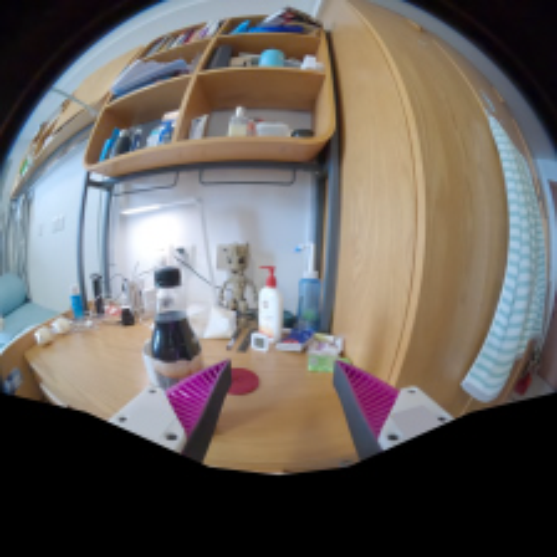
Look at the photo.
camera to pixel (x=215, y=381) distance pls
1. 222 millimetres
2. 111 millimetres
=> 2
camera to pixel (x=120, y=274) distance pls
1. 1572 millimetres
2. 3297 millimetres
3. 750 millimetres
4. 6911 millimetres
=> 3
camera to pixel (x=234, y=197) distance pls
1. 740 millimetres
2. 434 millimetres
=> 1
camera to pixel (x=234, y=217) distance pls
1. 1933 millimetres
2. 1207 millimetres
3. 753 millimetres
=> 3
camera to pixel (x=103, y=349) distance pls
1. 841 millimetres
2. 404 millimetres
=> 2
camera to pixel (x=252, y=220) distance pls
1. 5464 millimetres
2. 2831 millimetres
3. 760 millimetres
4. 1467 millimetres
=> 3
